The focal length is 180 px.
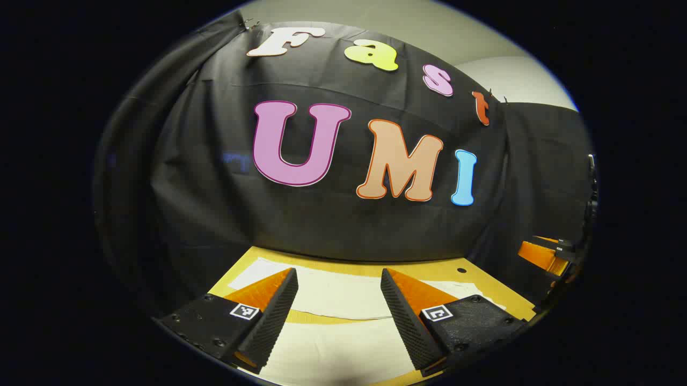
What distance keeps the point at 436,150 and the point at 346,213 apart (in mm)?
344

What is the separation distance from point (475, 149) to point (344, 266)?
644 mm

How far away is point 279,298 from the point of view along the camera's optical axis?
3.23 inches

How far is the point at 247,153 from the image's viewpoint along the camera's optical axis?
39.0 centimetres

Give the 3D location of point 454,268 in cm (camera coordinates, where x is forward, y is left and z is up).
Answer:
(49.4, -41.7, -30.7)

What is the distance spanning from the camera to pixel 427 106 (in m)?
0.413

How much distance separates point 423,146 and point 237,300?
528mm

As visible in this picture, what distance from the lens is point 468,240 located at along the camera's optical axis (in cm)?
54.6

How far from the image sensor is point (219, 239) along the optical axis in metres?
0.441

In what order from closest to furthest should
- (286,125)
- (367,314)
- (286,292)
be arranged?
(286,292)
(367,314)
(286,125)

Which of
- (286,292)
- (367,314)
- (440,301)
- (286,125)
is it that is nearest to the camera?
(440,301)

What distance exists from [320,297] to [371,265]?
233 millimetres

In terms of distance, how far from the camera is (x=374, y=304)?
1.046 feet

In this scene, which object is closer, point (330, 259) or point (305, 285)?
point (305, 285)

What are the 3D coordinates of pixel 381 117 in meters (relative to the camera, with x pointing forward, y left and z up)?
(0.403, -0.102, 0.240)

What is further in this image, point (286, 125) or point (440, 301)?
point (286, 125)

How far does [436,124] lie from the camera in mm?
428

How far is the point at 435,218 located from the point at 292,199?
1.459 ft

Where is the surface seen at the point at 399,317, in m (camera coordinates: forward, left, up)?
(0.075, -0.034, -0.083)

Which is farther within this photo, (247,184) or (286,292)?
(247,184)

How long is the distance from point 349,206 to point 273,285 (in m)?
0.369

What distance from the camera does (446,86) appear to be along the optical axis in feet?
1.338

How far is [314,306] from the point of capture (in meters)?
0.293
